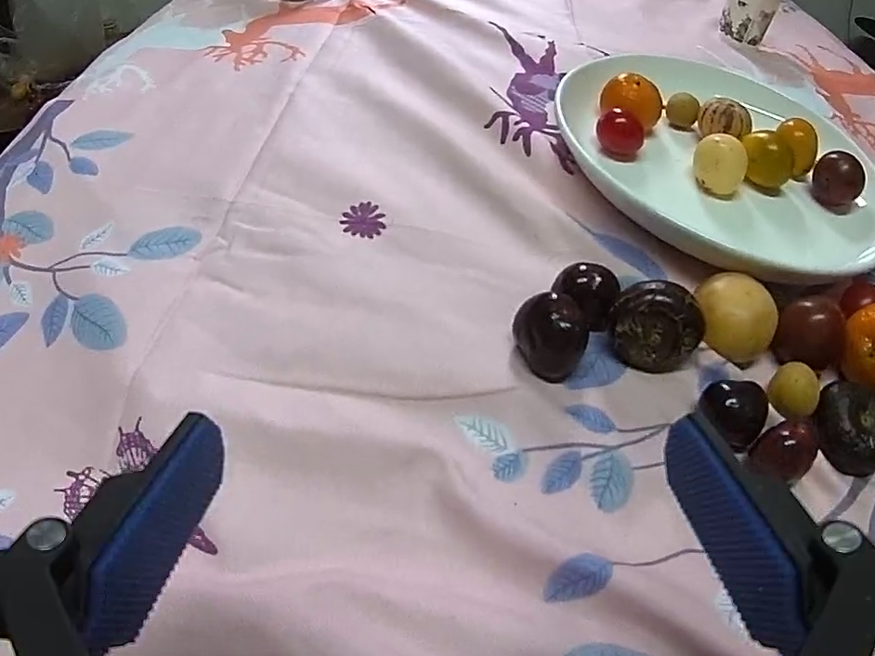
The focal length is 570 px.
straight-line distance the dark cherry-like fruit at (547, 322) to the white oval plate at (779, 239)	18.6 centimeters
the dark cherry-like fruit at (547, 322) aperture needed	3.1 centimeters
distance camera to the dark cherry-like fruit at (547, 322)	23.1 centimeters
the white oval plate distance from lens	30.9 centimeters
